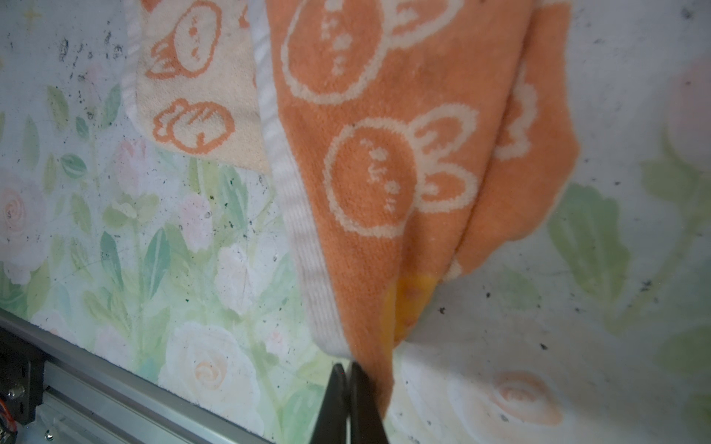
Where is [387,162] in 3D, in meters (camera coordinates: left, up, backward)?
(-0.015, 0.026, -0.094)

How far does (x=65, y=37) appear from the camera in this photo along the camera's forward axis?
216mm

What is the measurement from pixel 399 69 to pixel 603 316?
0.135 m

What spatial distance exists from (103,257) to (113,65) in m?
0.147

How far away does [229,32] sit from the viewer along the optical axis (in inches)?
6.18

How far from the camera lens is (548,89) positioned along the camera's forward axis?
0.354 feet

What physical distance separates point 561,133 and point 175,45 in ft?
0.780

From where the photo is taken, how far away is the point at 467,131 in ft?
0.315

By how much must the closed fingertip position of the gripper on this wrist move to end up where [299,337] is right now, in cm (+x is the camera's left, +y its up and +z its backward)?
(3.0, -1.1, -6.4)

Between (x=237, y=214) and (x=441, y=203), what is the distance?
0.133m

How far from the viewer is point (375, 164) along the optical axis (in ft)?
0.309

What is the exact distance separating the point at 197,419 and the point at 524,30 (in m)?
0.292

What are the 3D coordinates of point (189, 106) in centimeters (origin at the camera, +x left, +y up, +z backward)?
(10.3, 7.8, -16.1)

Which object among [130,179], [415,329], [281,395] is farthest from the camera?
[130,179]

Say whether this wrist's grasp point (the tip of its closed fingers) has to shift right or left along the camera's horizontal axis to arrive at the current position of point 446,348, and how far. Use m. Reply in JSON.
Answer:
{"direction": "right", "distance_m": 0.053}

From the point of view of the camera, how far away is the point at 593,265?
0.112 meters

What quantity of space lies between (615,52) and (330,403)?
173mm

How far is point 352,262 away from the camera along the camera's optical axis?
0.089 meters

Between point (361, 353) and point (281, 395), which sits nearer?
point (361, 353)

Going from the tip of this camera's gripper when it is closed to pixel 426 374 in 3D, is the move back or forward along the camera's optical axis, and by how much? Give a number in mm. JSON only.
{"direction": "forward", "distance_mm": 42}

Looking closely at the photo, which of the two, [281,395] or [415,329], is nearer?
[415,329]

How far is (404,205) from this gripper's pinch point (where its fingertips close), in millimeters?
65

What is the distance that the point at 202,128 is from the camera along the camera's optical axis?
6.17 inches

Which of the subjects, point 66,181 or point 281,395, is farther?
point 66,181

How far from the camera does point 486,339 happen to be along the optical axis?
0.126m

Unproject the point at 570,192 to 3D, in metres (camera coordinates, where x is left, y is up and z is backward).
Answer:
(-0.102, 0.018, -0.114)

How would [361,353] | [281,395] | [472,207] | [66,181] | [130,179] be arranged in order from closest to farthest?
1. [361,353]
2. [472,207]
3. [281,395]
4. [130,179]
5. [66,181]
